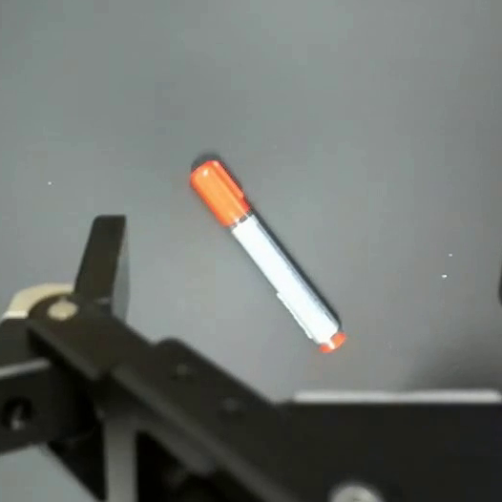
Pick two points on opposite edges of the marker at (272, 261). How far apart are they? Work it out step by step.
Physical size ≈ 13.2 cm
Edges: (200, 165), (337, 348)
Size in the image = √((337 − 200)² + (348 − 165)²) = 229 px
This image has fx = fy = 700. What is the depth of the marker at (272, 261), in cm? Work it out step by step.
Distance from the camera = focal length × physical size / size in the image = 700 × 13.2 / 229 = 40.3 cm
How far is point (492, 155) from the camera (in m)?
0.404
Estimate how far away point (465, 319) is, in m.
0.413
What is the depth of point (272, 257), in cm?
40.0
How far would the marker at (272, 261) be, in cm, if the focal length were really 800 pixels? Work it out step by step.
Distance from the camera = focal length × physical size / size in the image = 800 × 13.2 / 229 = 46.1 cm
